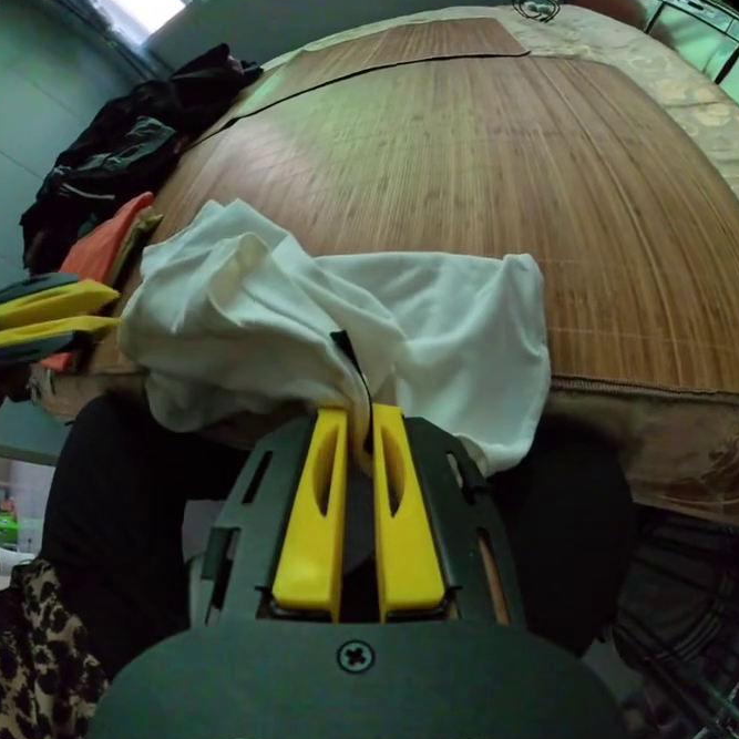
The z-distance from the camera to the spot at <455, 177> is 14.8 inches.
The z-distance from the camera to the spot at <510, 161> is 14.4 inches.
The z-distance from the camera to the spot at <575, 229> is 11.5 inches.
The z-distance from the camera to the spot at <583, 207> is 11.9 inches.
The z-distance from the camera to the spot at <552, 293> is 10.7 inches.
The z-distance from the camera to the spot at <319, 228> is 16.3 inches.
